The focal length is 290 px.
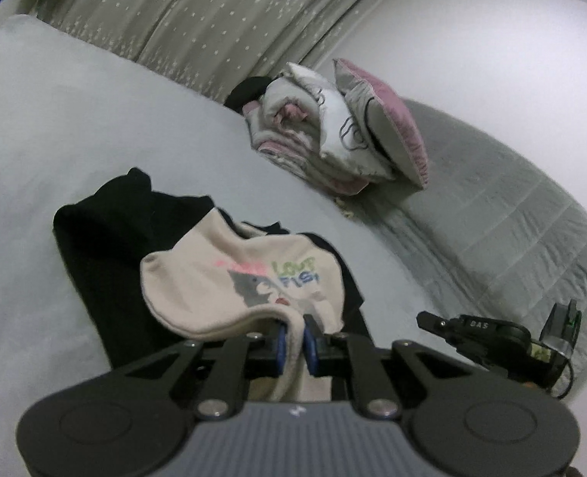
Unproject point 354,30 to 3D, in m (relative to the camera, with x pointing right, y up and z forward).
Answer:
(0.562, 1.999, 2.180)

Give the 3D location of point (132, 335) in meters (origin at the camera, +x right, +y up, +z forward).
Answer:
(-0.123, -0.071, 0.185)

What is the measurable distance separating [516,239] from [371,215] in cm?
58.1

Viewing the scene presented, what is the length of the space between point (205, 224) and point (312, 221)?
40.6 cm

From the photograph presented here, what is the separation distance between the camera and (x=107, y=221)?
0.701 feet

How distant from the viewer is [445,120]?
1123 millimetres

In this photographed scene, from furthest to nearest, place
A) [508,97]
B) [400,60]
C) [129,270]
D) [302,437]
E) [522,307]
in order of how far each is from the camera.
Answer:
[400,60], [508,97], [522,307], [129,270], [302,437]

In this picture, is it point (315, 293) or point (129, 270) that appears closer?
point (129, 270)

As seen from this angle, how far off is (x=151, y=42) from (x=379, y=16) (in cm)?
201.1

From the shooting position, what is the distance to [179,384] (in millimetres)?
68

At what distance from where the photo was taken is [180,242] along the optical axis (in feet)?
0.99

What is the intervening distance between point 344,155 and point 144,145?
2.279 ft

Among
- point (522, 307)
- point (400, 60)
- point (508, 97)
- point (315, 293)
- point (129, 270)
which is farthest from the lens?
point (400, 60)

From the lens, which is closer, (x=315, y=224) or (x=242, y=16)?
(x=315, y=224)

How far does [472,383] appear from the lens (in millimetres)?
59

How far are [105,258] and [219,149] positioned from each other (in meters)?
0.56

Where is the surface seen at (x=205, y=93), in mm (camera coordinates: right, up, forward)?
(-733, 1224, 2130)

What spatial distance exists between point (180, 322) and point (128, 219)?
0.11 m

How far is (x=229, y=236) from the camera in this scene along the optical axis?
14.20 inches

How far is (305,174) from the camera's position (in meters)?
1.07

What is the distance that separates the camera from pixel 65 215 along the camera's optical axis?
7.68 inches

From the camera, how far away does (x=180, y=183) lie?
43.5cm
